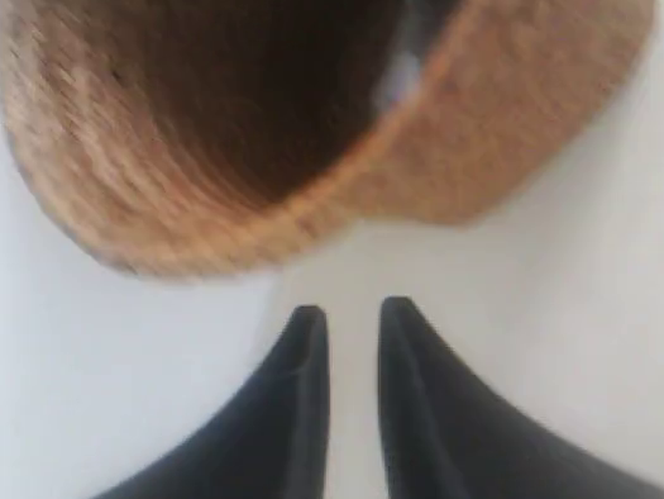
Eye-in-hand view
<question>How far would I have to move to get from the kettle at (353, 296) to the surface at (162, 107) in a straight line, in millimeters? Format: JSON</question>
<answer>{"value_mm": null}</answer>
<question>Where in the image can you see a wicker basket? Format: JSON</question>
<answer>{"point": [192, 114]}</answer>
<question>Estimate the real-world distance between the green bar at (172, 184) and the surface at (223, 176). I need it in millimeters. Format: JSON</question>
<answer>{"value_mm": null}</answer>
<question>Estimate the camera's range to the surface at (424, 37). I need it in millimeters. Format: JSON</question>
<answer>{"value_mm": 419}</answer>
